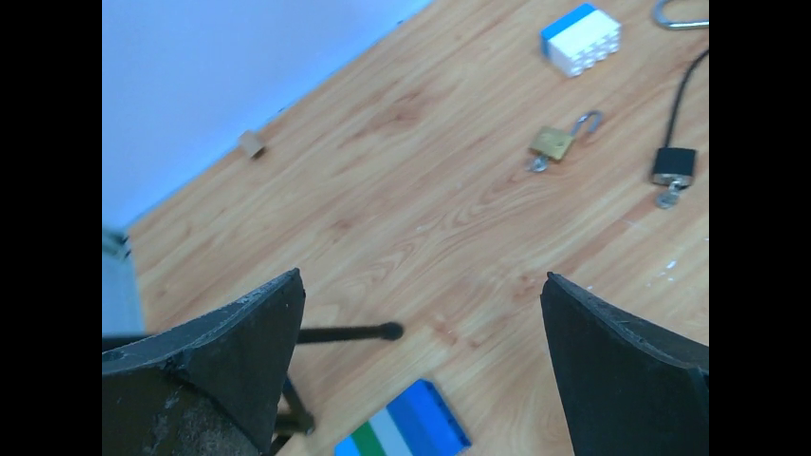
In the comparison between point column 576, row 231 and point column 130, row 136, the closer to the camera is point column 576, row 231.
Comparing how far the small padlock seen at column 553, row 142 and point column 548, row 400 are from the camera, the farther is the small padlock seen at column 553, row 142.
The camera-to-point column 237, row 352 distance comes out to 9.6 cm.
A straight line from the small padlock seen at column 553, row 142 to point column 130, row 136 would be 54.9 cm long.
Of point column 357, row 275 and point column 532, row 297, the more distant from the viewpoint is point column 357, row 275.
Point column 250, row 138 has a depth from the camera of 60.4 cm.
